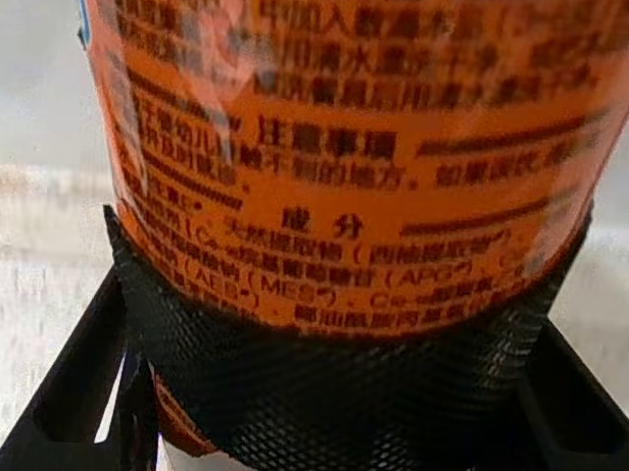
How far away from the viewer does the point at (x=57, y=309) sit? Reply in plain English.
The picture puts the point at (x=57, y=309) at a depth of 0.26 metres.
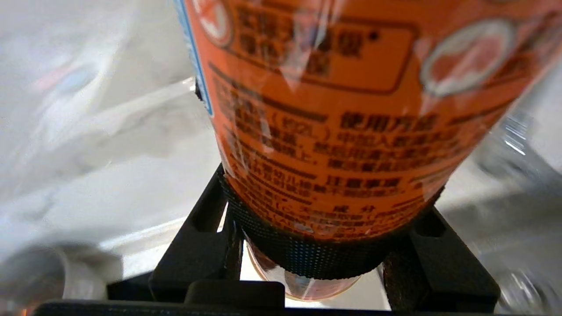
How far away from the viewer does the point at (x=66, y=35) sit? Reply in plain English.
The picture puts the point at (x=66, y=35) at a depth of 0.31 metres.
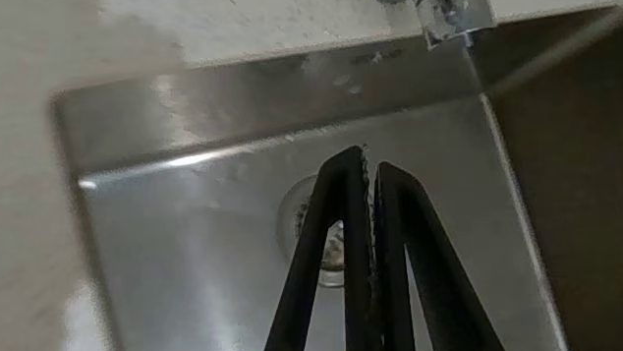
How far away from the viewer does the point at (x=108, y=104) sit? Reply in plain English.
The picture puts the point at (x=108, y=104) at a depth of 0.42 metres.
